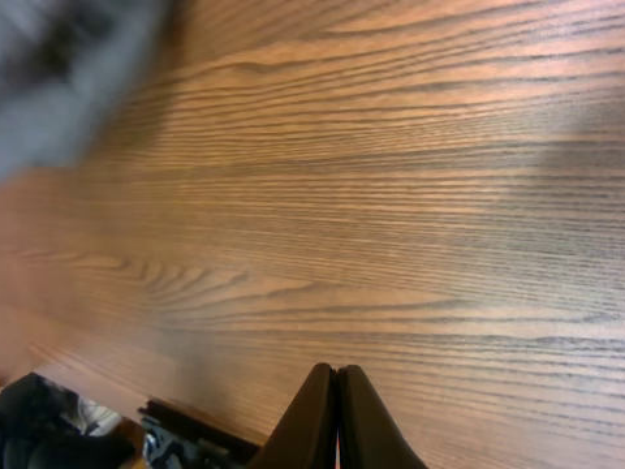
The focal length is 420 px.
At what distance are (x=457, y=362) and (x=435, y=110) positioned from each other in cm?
15.9

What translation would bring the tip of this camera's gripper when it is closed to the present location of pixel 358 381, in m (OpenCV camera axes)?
(0.004, -0.006, -0.014)

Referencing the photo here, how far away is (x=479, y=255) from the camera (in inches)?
9.17

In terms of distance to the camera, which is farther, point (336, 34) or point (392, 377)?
point (392, 377)

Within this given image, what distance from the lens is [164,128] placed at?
34.7 centimetres

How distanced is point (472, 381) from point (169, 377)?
362 millimetres

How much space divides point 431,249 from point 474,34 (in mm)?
117

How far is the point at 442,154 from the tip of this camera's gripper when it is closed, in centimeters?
16.5

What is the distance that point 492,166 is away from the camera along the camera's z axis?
0.696 feet

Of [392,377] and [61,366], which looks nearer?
[392,377]

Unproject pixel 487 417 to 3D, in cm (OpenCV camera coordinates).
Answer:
(11.5, 12.0, 26.9)

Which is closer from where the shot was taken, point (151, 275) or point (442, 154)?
point (442, 154)

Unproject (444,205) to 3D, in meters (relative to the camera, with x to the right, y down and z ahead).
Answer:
(0.075, -0.017, 0.235)

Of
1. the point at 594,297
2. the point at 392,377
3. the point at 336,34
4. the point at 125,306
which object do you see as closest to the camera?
the point at 594,297

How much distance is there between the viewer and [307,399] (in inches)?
2.90

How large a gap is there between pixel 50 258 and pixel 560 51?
1.996ft

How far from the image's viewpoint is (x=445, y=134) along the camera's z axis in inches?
8.68

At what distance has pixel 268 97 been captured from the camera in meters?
0.277

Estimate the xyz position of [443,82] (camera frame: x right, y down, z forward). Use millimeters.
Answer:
(67, -78, 211)

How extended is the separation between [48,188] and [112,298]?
0.480 feet

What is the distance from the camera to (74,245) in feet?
1.692

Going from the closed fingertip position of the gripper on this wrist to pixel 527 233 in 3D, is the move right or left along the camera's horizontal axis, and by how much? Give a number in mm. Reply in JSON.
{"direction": "right", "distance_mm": 107}

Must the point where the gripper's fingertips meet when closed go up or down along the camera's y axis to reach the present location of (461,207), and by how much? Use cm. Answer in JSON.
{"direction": "up", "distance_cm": 4.9}

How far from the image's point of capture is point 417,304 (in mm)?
269

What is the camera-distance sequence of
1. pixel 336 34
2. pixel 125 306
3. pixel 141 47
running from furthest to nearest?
pixel 125 306 → pixel 141 47 → pixel 336 34

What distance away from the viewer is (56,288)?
0.595 m

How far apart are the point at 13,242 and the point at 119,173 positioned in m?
0.333
